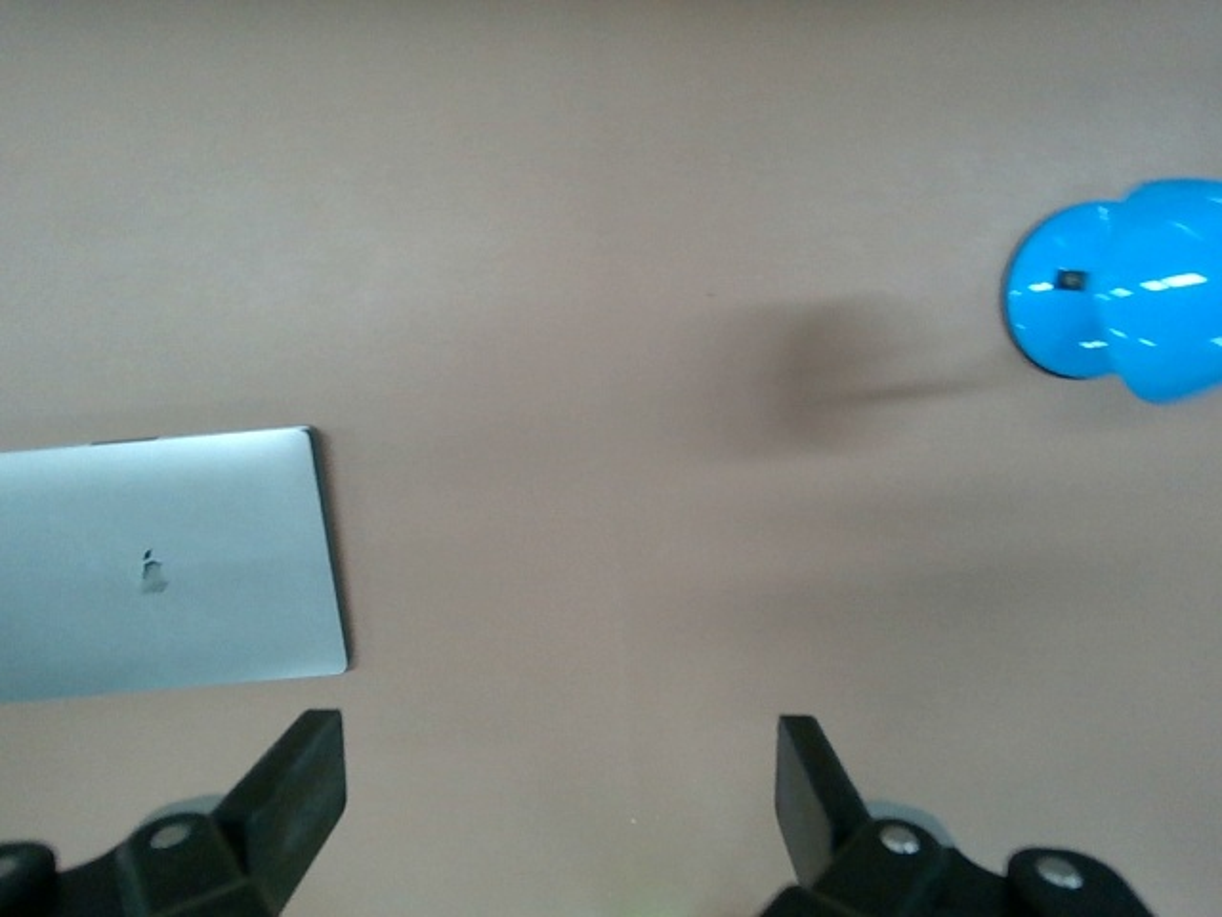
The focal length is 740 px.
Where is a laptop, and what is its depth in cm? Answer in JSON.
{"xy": [167, 562], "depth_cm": 60.3}
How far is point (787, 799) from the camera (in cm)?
13.7
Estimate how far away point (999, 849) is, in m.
0.677
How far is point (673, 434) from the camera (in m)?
0.607
